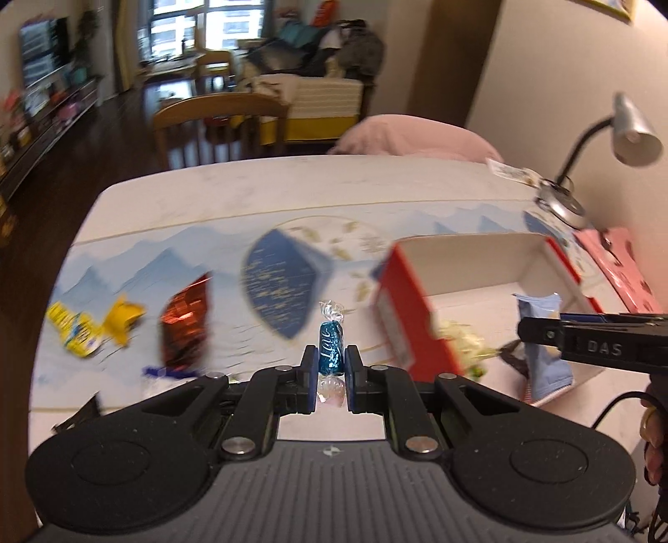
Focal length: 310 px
[request] Report the point-to-point distance between the surface at (490, 323) and the blue candy located at (330, 349).
a. 21 centimetres
b. 34 centimetres
c. 13 centimetres
[reply] b. 34 centimetres
[request] The blue candy located at (330, 349) is it farther from camera than the surface at (428, 24)?
a. No
b. Yes
[reply] a. No
[request] Range to the surface at (226, 103)?
a. 183 centimetres
b. 84 centimetres
[reply] b. 84 centimetres
[request] Measure the surface at (415, 207) to the surface at (428, 24), straight line.
a. 63 centimetres
b. 197 centimetres
c. 111 centimetres
[reply] b. 197 centimetres
